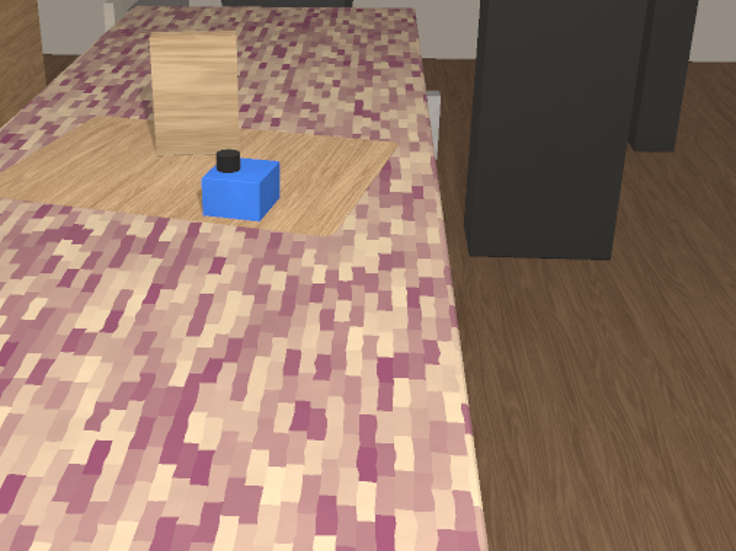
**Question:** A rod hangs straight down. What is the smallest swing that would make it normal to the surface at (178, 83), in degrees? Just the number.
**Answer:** 90

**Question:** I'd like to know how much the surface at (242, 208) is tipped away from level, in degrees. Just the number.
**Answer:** 90

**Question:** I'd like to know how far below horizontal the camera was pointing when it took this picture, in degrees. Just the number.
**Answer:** 25

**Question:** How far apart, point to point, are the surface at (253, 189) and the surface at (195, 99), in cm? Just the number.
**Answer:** 20.9

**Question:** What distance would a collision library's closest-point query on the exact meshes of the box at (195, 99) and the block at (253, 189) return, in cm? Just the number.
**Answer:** 12.0

